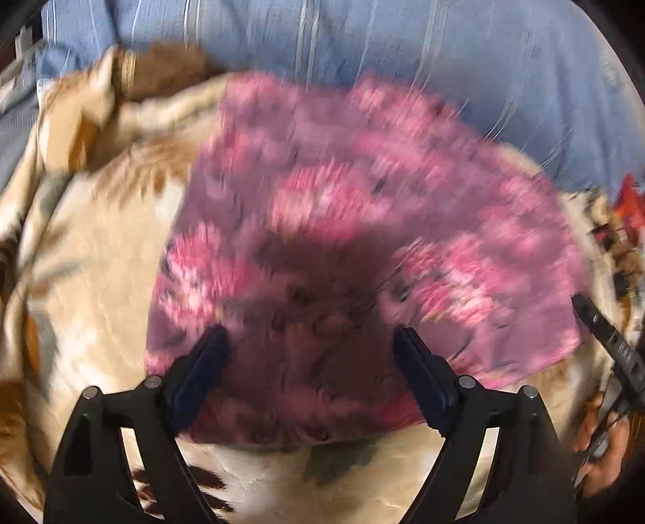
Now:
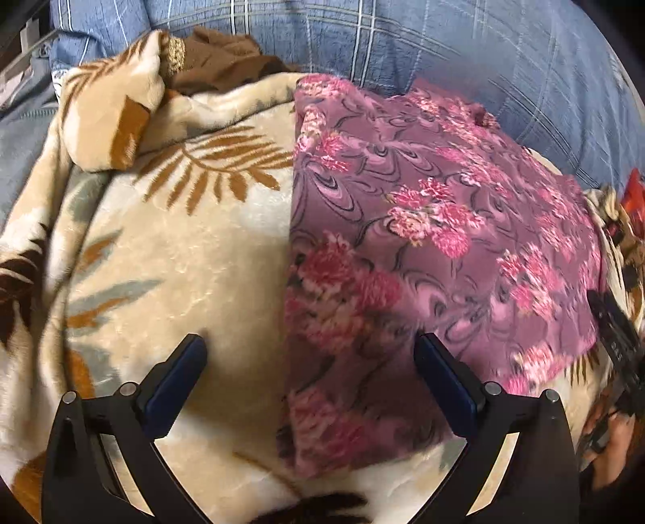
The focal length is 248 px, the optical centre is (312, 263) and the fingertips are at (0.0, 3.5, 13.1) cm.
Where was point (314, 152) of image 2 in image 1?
[216, 150]
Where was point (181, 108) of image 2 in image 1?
[128, 114]
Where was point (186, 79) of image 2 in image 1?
[135, 88]
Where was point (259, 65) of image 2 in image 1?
[200, 71]
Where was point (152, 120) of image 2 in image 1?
[105, 126]
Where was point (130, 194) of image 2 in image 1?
[82, 189]
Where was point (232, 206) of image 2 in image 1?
[150, 199]
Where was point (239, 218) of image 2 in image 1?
[153, 210]
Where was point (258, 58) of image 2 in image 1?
[200, 65]
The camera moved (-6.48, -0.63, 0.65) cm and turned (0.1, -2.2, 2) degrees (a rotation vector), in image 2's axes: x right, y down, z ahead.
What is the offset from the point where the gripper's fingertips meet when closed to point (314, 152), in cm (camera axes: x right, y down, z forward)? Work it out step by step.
In image 1: (216, 150)
Lens distortion: too large to triangulate
Estimated depth ≈ 15.7 cm
Right of the camera ≈ 0.2 cm
Down from the camera ≈ -7.6 cm
From the fingertips = (right, down, depth) − fingertips = (0.2, -7.6, 15.7) − (0.0, 3.5, 13.1) = (0.2, -11.1, 2.6) cm
If I closed now, would that point be between the fingertips? no
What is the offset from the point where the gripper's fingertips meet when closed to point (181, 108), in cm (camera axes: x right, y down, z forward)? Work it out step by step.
In image 1: (128, 114)
Lens distortion: too large to triangulate
Estimated depth ≈ 15.9 cm
Right of the camera ≈ -11.2 cm
Down from the camera ≈ -13.3 cm
From the fingertips = (right, down, depth) − fingertips = (-11.2, -13.3, 15.9) − (0.0, 3.5, 13.1) = (-11.2, -16.8, 2.8) cm
If I closed now, would that point be between the fingertips? no
